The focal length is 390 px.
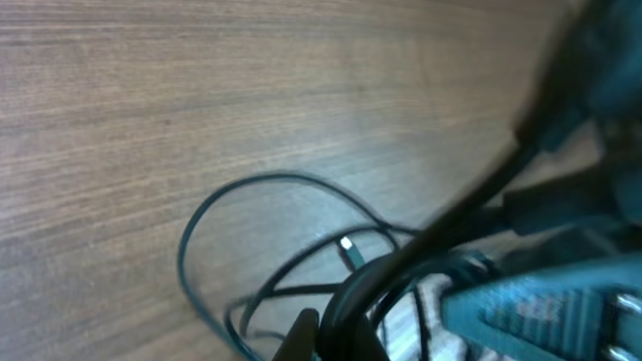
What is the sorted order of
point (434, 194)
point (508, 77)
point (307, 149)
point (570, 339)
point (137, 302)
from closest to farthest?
point (570, 339)
point (137, 302)
point (307, 149)
point (434, 194)
point (508, 77)

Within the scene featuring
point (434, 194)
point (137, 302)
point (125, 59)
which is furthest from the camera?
point (434, 194)

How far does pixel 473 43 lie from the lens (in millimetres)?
480

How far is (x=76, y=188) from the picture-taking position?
0.220 m

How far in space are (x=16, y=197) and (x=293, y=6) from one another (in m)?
0.242

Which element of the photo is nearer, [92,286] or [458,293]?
[458,293]

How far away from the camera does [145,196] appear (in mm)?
238

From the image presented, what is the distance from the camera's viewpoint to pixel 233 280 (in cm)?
25.8

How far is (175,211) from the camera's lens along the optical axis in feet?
0.808

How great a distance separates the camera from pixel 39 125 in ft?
0.710

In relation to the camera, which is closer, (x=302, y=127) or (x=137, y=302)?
(x=137, y=302)

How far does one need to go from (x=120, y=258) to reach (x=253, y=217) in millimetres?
87

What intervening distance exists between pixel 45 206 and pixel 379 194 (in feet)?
0.793

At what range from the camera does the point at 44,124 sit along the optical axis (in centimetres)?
21.7

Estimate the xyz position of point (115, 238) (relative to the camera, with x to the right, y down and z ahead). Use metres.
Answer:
(-0.118, 0.033, 0.225)

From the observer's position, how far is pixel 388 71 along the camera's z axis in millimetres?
381

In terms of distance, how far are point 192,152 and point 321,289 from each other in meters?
0.138

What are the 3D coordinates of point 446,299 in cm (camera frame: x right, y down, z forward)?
(5.2, 5.0, 15.6)

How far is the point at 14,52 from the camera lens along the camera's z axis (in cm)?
21.7

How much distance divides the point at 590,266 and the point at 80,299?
243mm

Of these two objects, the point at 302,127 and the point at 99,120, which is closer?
the point at 99,120

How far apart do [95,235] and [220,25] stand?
16.9 centimetres

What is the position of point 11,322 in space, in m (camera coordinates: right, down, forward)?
(-0.154, 0.071, 0.193)
